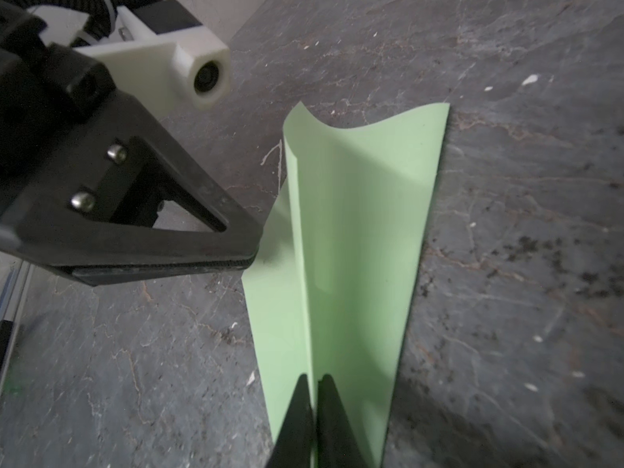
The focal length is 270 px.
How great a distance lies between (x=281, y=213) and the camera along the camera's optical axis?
0.546ft

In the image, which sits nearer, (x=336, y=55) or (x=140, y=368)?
(x=140, y=368)

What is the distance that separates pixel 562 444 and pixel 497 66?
15.0cm

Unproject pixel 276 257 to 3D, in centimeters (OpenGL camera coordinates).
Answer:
(-2.0, -1.3, -15.0)

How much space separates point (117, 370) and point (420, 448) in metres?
0.191

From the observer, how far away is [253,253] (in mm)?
116

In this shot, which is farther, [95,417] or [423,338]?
[95,417]

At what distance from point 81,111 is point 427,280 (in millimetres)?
143

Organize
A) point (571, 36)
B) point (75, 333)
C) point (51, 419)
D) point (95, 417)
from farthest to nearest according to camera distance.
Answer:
point (75, 333) → point (51, 419) → point (95, 417) → point (571, 36)

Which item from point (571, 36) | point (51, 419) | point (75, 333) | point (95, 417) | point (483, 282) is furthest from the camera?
point (75, 333)

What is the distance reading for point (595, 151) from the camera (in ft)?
0.308

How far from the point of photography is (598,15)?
119 millimetres

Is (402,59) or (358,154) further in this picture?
(402,59)

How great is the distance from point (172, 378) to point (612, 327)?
0.186 metres

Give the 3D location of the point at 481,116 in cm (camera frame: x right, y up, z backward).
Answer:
(8.1, 5.2, -12.5)

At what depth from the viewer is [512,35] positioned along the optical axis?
0.456 ft

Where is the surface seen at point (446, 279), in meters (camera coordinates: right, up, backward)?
(0.051, -0.016, -0.100)

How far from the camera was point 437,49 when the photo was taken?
0.542 ft

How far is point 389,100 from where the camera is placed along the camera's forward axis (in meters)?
0.166

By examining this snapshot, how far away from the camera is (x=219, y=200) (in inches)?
4.58

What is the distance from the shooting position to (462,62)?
0.149m

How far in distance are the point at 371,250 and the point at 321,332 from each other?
40 mm

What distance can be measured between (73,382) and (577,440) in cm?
28.3
